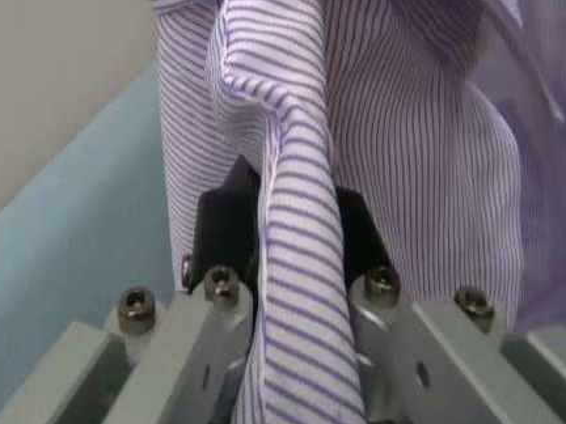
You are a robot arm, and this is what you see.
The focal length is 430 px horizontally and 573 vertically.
1. Compare the depth of the spot at (118,81) and the spot at (5,54). Which is farther?
the spot at (118,81)
2. Which is more close to camera, the spot at (67,234) or the spot at (153,83)?
the spot at (67,234)
3. depth of the spot at (413,144)
I need it in cm. Round it.
about 17 cm
4. What's the z-distance of the spot at (155,176) from the camera? I need it in cm. Round it.
about 57 cm
5. Need depth of the spot at (16,334) from the camera. I need it in cm. Round it.
about 41 cm
6. Quick check: how far is the spot at (153,83) from the spot at (118,81)? I need it in cm. Round it.
about 7 cm
7. Measure the straight-line distance from the spot at (155,176) to the spot at (5,54). I need it in cm. Round it.
about 22 cm
